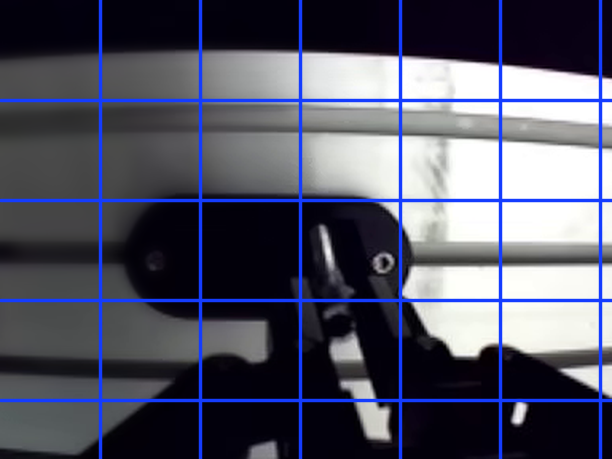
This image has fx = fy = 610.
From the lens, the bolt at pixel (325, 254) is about 20 cm away.
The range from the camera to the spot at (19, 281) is 22 cm.
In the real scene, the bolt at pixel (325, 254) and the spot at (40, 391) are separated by 14 cm, point to point.
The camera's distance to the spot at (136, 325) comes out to 23 cm.
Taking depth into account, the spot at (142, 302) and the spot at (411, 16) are 15 cm apart.
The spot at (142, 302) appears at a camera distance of 23 cm.
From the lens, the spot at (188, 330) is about 23 cm away.
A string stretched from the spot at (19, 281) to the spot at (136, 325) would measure 5 cm.
